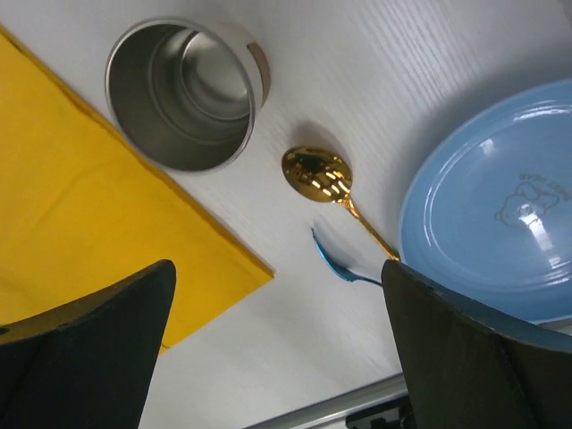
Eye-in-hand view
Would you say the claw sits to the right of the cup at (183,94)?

Yep.

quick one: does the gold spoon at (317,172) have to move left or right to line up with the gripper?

left

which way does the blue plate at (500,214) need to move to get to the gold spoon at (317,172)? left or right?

left

